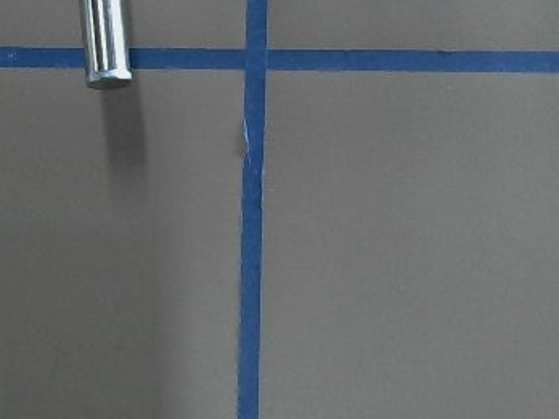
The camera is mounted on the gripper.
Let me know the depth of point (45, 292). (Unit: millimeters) roughly 351 millimeters
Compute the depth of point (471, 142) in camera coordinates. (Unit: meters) roughly 0.356 meters
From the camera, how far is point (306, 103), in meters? roughly 0.351 meters
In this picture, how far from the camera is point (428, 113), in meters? roughly 0.354 meters
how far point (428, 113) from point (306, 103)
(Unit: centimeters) roughly 5.7 centimeters
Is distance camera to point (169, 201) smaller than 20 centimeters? no
